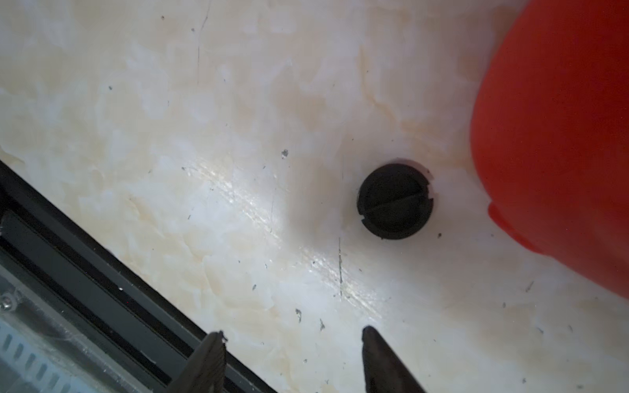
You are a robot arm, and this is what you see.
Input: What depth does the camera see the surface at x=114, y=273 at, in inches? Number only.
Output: 6
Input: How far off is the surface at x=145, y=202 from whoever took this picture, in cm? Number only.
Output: 15
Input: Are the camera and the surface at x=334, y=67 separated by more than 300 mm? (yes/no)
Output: No
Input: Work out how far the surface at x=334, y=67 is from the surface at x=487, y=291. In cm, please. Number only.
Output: 13
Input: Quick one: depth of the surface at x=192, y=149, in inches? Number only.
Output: 6
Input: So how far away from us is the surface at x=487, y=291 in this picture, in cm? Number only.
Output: 15
